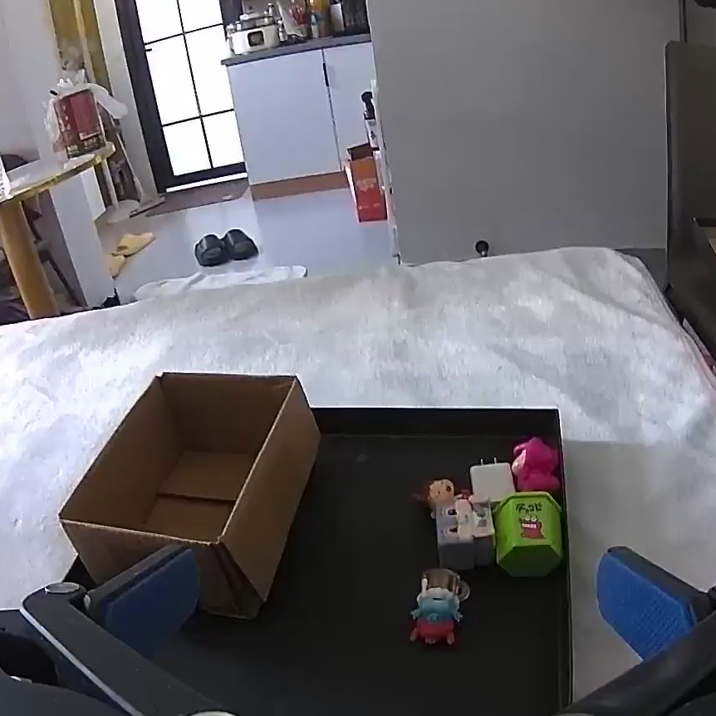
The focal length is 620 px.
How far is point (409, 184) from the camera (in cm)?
179.7
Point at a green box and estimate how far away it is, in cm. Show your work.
Pixel: (529, 537)
Edge pixels: (526, 493), (530, 576)
Span in the image = sqrt((530 - 526)^2 + (576 - 493)^2) = 83 px
Physical span ≈ 6.4 cm
Distance from the camera = focal length * physical span / span in the image = 620 * 6.4 / 83 = 47.8 cm
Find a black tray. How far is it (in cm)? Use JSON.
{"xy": [326, 654], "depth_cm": 42.5}
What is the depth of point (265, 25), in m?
2.52
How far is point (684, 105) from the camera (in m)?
0.85
